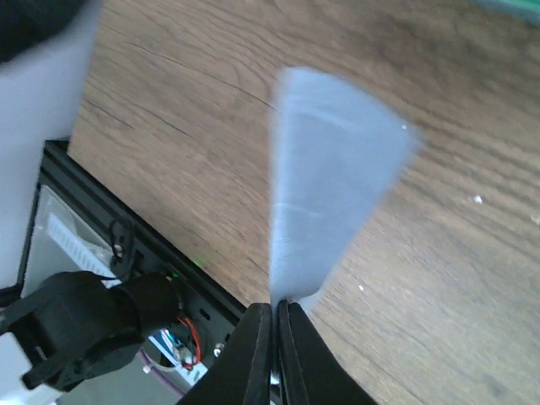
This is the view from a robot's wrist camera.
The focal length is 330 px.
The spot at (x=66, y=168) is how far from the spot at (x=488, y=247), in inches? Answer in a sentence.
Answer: The Euclidean distance from the spot at (x=488, y=247) to the spot at (x=66, y=168) measures 19.5 inches.
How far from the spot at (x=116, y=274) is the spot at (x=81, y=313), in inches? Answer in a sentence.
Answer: Going straight from the spot at (x=81, y=313) to the spot at (x=116, y=274) covers 6.0 inches.
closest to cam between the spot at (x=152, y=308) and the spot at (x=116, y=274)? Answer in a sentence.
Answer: Between the spot at (x=116, y=274) and the spot at (x=152, y=308), the nearer to the camera turns out to be the spot at (x=152, y=308).
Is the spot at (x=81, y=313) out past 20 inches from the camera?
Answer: no
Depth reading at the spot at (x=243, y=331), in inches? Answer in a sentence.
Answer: The distance from the camera to the spot at (x=243, y=331) is 2.9 inches.
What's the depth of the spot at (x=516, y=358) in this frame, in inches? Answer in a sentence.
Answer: As far as I can tell, the spot at (x=516, y=358) is 8.6 inches from the camera.
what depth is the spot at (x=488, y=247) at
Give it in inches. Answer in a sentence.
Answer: The photo places the spot at (x=488, y=247) at a depth of 8.7 inches.
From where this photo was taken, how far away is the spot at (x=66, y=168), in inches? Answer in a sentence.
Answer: The spot at (x=66, y=168) is at a depth of 17.8 inches.
